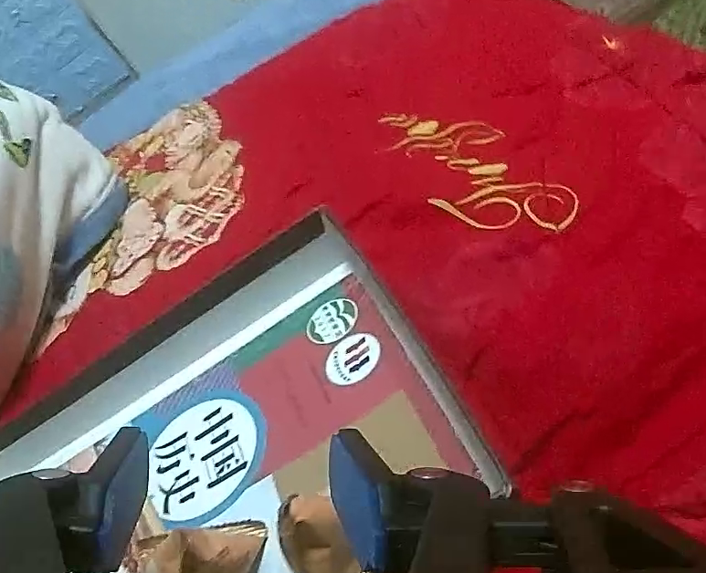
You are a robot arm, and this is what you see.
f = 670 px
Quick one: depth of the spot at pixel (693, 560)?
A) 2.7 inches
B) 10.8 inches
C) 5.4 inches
A
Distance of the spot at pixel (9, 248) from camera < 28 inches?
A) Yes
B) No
A
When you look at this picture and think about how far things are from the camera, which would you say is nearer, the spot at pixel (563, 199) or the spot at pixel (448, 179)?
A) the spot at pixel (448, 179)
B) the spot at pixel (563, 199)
B
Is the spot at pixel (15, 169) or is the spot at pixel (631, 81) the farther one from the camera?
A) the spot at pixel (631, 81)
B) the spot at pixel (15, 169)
B
